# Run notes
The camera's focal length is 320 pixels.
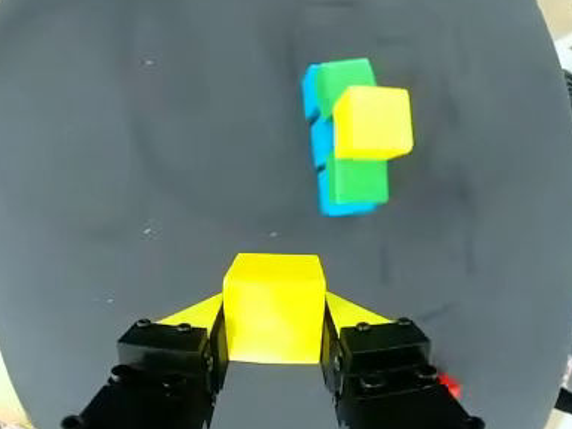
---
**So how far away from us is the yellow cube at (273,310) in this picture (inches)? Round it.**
4 in

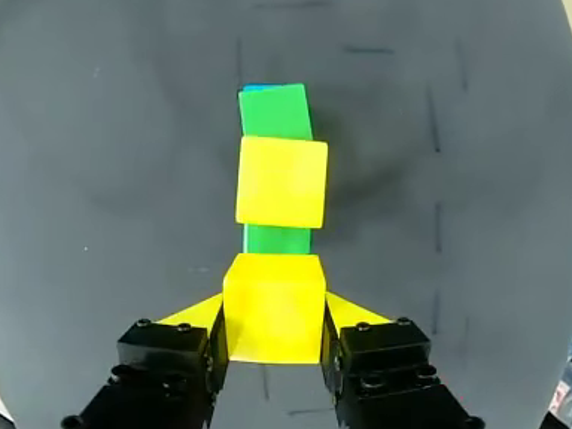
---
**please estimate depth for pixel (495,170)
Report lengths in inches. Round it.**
8 in

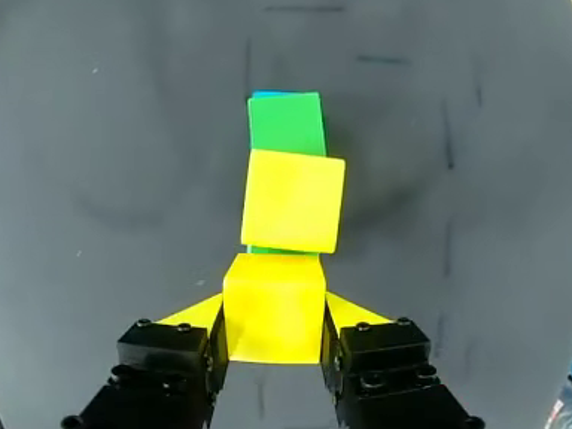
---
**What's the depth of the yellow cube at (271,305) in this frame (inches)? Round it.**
4 in

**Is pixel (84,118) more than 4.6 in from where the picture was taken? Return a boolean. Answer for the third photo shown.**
True

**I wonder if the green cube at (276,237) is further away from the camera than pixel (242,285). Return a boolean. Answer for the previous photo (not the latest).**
True

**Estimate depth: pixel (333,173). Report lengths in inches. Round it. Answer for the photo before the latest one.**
8 in

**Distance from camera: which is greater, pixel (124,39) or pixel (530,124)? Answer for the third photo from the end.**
Pixel (530,124)

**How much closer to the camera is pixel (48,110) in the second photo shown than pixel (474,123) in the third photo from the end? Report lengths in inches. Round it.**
2 in

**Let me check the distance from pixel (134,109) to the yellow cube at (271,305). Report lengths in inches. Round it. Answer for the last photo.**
6 in

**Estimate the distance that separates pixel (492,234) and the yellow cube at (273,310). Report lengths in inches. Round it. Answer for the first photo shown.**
9 in

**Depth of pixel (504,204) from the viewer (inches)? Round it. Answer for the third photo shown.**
7 in

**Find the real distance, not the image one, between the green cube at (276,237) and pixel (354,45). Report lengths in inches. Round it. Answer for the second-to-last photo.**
6 in

